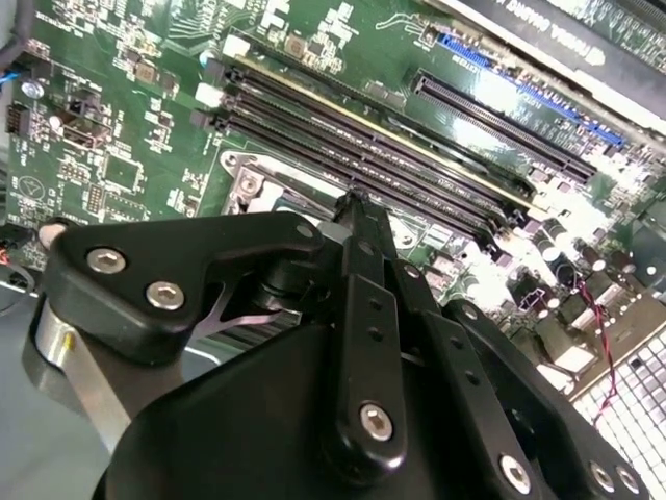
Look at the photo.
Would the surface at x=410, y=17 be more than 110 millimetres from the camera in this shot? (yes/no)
Yes.
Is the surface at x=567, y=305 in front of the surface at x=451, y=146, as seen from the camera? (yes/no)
No.
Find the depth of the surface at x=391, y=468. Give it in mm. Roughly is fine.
Roughly 60 millimetres from the viewpoint.
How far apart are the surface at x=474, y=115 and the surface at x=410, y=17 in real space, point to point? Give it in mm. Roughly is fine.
It comes to 46 millimetres.
